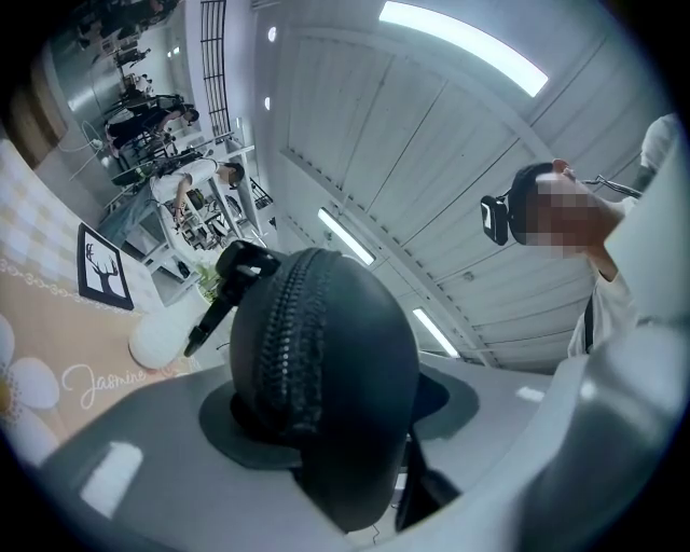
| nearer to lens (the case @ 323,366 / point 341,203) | The case @ 323,366. |
